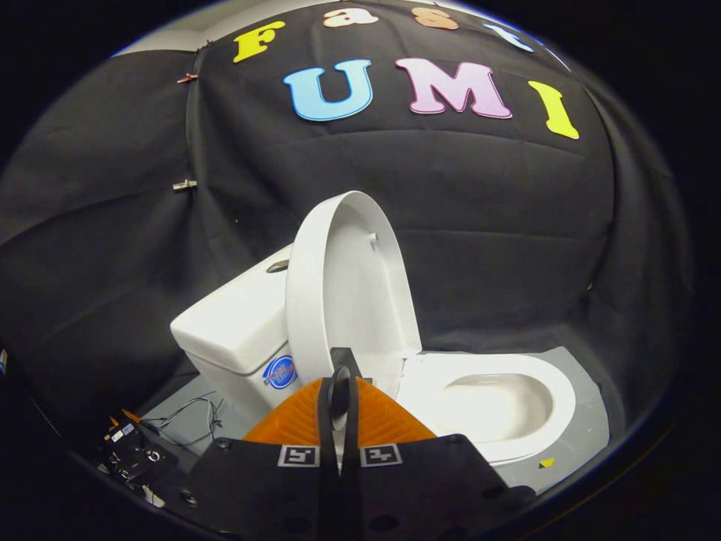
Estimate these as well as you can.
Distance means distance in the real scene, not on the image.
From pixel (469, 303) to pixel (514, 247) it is twenty-nine centimetres.
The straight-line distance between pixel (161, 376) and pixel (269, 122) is one hundred thirty-one centimetres.
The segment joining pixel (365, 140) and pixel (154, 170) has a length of eighty-four centimetres.
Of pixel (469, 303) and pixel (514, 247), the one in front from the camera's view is pixel (514, 247).
